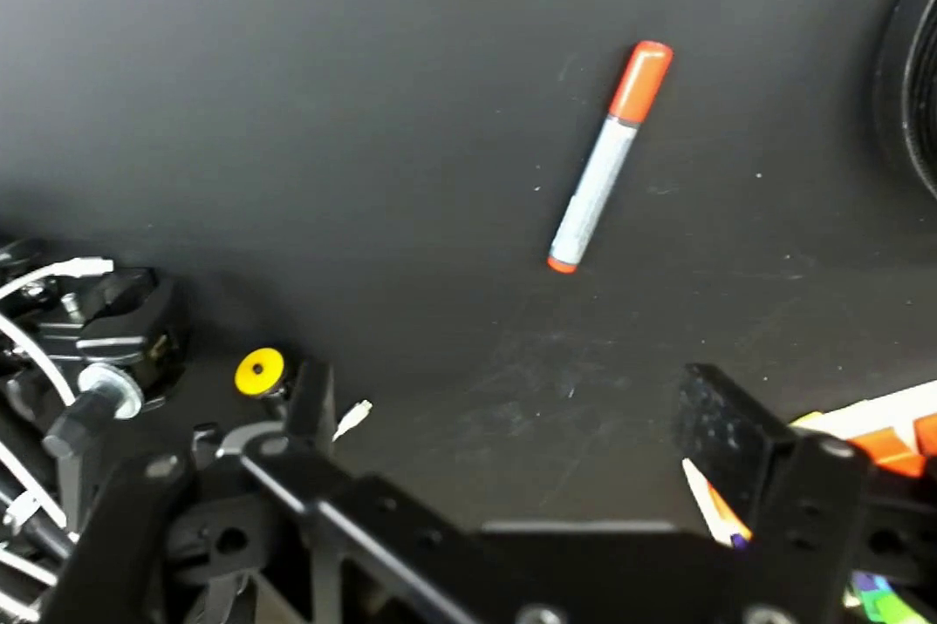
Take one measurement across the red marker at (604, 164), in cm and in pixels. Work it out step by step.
True span ≈ 13.1 cm
Edges: (558, 271), (658, 42)
Span in the image = √((658 − 558)² + (271 − 42)²) = 250 px
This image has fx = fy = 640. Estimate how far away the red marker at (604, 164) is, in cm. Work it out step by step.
Distance from the camera = focal length × true span / span in the image = 640 × 13.1 / 250 = 33.5 cm
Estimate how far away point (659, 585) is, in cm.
8.5
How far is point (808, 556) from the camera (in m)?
0.08
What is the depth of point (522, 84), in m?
0.34
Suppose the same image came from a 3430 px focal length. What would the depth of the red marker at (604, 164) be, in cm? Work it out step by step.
Distance from the camera = focal length × true span / span in the image = 3430 × 13.1 / 250 = 179.7 cm
